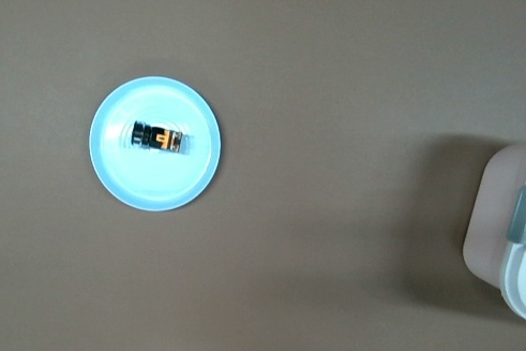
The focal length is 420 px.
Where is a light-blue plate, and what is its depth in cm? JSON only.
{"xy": [152, 179], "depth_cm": 60.1}
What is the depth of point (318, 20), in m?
0.567
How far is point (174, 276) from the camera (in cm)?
62.6
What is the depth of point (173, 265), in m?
0.624
